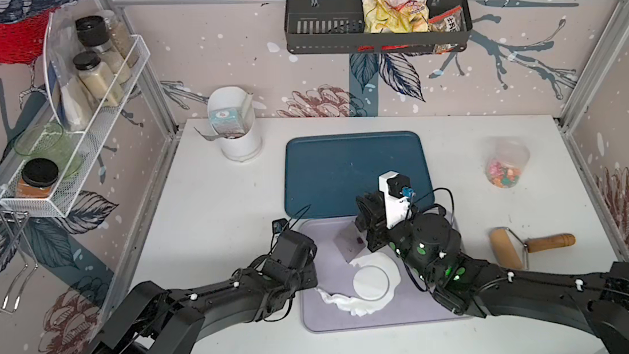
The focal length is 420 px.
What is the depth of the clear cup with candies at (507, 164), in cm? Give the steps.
Opposite edges: (507, 139), (507, 188)
Real span ≈ 12.9 cm
Span in pixels = 188 − 139 = 49 px
Depth = focal length × real span / span in pixels = 420 × 12.9 / 49 = 110.6 cm
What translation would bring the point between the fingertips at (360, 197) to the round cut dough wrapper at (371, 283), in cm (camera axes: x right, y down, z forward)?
2.7, 19.9, 11.2
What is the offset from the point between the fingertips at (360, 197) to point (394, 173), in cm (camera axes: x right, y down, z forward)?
5.5, -5.0, -10.0
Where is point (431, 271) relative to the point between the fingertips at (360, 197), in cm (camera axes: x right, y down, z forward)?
10.8, 10.2, -14.7
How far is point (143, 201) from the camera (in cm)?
112.0
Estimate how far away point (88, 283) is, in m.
0.896
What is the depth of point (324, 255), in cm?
95.8
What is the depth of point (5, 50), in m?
0.705
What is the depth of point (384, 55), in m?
1.128
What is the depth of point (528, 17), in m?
1.053
